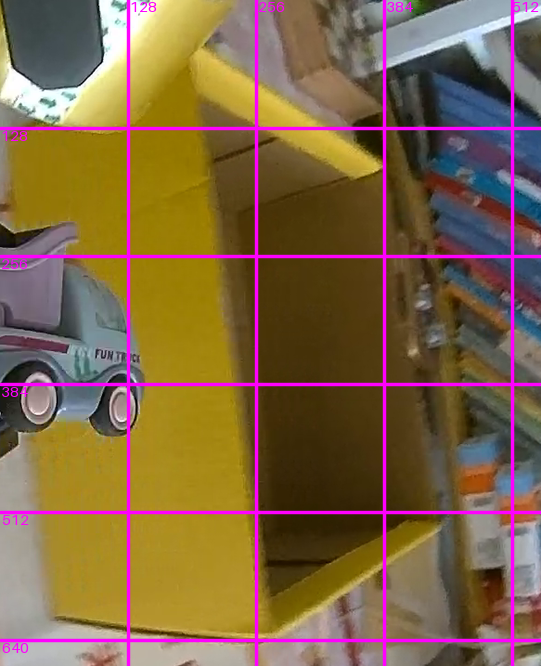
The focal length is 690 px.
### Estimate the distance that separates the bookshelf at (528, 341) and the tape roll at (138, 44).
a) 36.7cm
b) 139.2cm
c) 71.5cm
c

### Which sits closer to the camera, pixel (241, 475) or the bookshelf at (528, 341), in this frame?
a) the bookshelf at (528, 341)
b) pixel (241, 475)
b

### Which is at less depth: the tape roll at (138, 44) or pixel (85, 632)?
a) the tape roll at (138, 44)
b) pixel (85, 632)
a

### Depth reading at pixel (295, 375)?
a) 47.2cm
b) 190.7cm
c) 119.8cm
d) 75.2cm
a

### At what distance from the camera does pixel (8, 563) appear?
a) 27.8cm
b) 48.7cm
a

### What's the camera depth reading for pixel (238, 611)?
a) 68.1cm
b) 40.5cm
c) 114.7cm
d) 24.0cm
d

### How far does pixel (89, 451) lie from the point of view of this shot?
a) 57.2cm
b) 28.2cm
b

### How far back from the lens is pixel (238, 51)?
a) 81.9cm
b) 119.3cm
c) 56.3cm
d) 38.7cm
c

